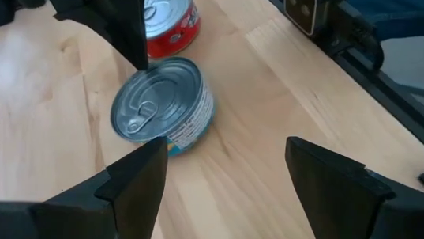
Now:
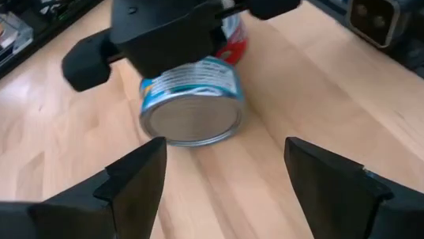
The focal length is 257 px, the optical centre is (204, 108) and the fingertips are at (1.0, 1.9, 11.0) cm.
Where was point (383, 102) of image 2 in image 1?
[303, 83]
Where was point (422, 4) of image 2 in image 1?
out of view
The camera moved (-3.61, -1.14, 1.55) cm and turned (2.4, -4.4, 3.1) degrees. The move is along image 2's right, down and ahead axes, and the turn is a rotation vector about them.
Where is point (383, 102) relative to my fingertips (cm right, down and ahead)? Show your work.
In image 1: (303, 83)
Lens distortion: small
Without the rotation = (303, 83) rotated by (-2.4, 4.4, -3.1) degrees = (325, 87)
Disparity in x = 325 − 383 = -58 px
Pixels from centre = 325 − 204 = 121 px
Depth = (focal length × move right − pixels from centre × move ahead) / disparity = (257 × (-3.61) − 121 × 1.55) / (-58) = (-927.77 − 187.55) / (-58) = -1115.32 / (-58) = 19.2 cm
Right of the camera ≈ 13.5 cm
Down from the camera ≈ -0.4 cm
Offset = (right, down, depth) − fingertips = (13.5, -0.4, 19.2) − (1.0, 1.9, 11.0) = (12.5, -2.3, 8.2) cm
Is that point where the fingertips would close? no
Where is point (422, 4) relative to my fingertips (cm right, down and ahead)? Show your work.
In image 1: out of view, so can't triangulate
Estimated depth ≈ 16.9 cm
Right of the camera ≈ 14.6 cm
Down from the camera ≈ -6.9 cm
Offset = (right, down, depth) − fingertips = (14.6, -6.9, 16.9) − (1.0, 1.9, 11.0) = (13.6, -8.8, 5.9) cm
Is that point where the fingertips would close? no
